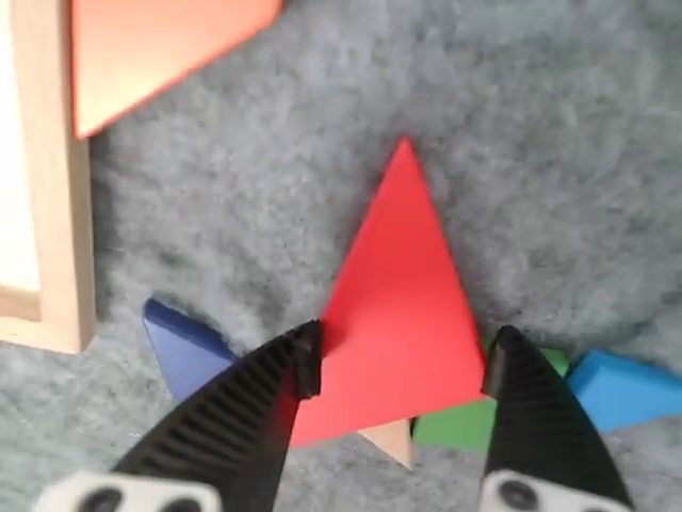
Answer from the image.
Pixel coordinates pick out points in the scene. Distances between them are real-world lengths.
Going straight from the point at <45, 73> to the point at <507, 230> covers 10cm.
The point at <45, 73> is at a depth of 9cm.
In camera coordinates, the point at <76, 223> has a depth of 11cm.
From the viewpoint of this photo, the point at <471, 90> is 10cm away.
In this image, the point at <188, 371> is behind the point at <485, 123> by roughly 4cm.
